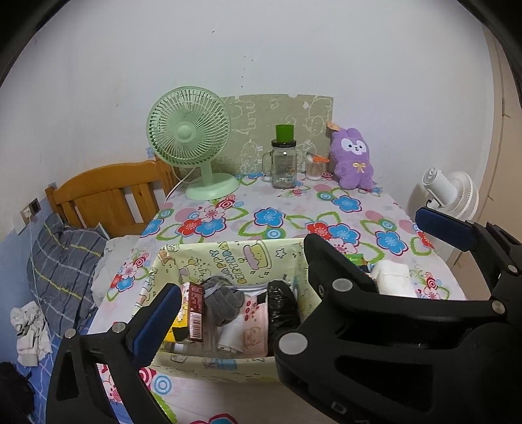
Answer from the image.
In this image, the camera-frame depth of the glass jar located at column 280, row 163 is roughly 0.546 metres.
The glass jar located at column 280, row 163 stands 0.127 metres high.
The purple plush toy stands 0.154 metres high.
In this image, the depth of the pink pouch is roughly 0.242 metres.
